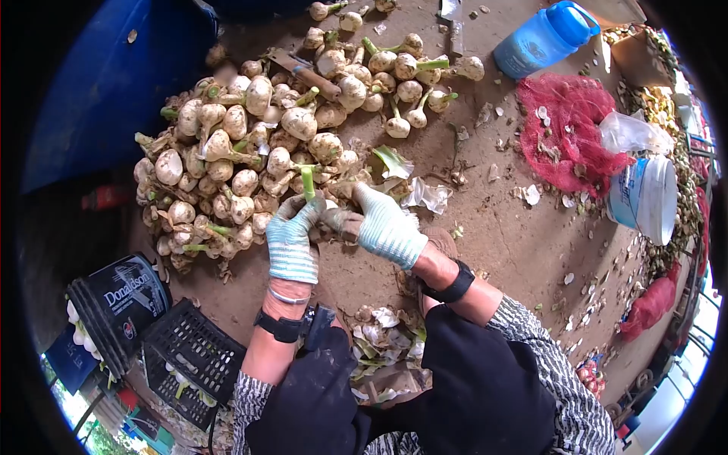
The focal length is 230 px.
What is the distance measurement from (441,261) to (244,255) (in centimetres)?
45.3

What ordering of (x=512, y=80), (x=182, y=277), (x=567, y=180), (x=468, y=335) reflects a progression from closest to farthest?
(x=468, y=335), (x=512, y=80), (x=567, y=180), (x=182, y=277)

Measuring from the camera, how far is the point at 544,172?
431 mm

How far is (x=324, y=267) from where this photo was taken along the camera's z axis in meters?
0.514

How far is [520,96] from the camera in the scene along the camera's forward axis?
0.394 meters

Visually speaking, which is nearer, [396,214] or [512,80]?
[396,214]

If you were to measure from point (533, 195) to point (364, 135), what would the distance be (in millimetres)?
418

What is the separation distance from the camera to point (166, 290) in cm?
50.3

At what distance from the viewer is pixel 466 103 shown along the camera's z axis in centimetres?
41.7

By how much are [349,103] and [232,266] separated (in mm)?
453

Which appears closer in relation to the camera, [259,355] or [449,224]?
[259,355]

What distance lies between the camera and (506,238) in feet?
1.635

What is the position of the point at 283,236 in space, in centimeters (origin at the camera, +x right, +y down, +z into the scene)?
(-10.2, -0.1, 25.7)

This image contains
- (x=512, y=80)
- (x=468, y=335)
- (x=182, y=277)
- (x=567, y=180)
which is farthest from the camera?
(x=182, y=277)

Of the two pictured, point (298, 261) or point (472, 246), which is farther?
point (472, 246)

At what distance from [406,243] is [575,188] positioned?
56.6 cm

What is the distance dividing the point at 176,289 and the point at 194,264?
0.142 meters

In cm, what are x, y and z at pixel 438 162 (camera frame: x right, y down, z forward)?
(13.7, -15.5, 45.3)

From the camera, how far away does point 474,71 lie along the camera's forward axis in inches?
13.83

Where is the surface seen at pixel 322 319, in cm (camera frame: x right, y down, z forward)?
(-6.7, 11.1, 29.7)

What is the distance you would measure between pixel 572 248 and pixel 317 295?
2.384ft

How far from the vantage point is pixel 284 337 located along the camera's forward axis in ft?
0.846

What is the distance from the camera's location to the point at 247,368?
0.240m
